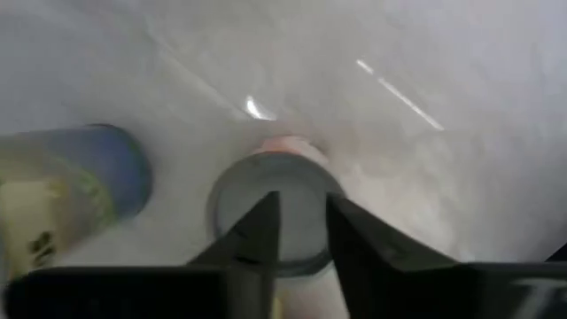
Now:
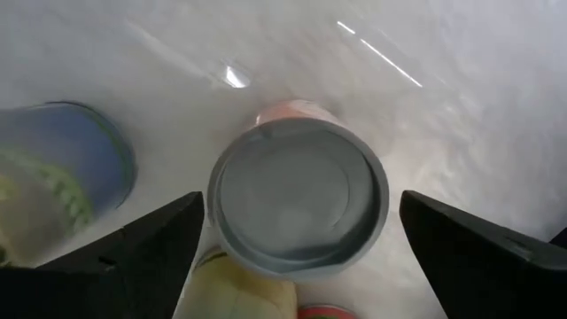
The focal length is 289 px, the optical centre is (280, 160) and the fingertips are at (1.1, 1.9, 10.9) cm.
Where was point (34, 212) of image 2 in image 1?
[74, 208]
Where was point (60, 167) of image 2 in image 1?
[96, 176]
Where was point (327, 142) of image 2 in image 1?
[307, 172]
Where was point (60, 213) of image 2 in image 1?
[90, 213]
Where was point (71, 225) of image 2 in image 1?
[97, 224]
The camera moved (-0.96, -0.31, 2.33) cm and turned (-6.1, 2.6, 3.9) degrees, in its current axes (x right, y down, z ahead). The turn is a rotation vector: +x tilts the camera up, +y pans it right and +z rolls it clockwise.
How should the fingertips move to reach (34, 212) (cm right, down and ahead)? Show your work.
Same point in image 1: (74, 208)
Lens distortion: small
With the camera's turn undone = (74, 208) rotated by (6.1, -2.6, -3.9) degrees = (60, 192)
Disparity in x = 60 - 34 = 26 px
Pixels from centre = 60 - 280 = -220 px
Depth = (focal length * move right - pixels from centre * move ahead) / disparity = (289 * (-0.96) - (-220) * 2.33) / 26 = (-277.44 - (-512.6)) / 26 = 235.16 / 26 = 9.0 cm
Right of the camera = (x - centre x) * depth / focal length = (34 - 280) * 9.0 / 289 = -7.7 cm
Down from the camera = (y - centre y) * depth / focal length = (212 - 160) * 9.0 / 289 = 1.6 cm
From the fingertips = (right, down, depth) - fingertips = (-7.7, 1.6, 9.0) - (1.1, 1.9, 10.9) = (-8.8, -0.3, -1.9) cm
If I closed now, would that point be between the fingertips? no
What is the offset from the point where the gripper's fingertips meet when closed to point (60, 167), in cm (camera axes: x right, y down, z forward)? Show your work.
Same point in image 1: (96, 176)
Lens distortion: small
With the camera's turn undone = (96, 176) rotated by (6.1, -2.6, -3.9) degrees = (78, 159)
Disparity in x = 78 - 60 = 18 px
Pixels from centre = 78 - 280 = -202 px
Depth = (focal length * move right - pixels from centre * move ahead) / disparity = (289 * (-0.96) - (-202) * 2.33) / 18 = (-277.44 - (-470.66)) / 18 = 193.22 / 18 = 10.7 cm
Right of the camera = (x - centre x) * depth / focal length = (60 - 280) * 10.7 / 289 = -8.1 cm
Down from the camera = (y - centre y) * depth / focal length = (167 - 160) * 10.7 / 289 = 0.3 cm
From the fingertips = (right, down, depth) - fingertips = (-8.1, 0.3, 10.7) - (1.1, 1.9, 10.9) = (-9.2, -1.6, -0.2) cm
If I closed now, would that point be between the fingertips? no
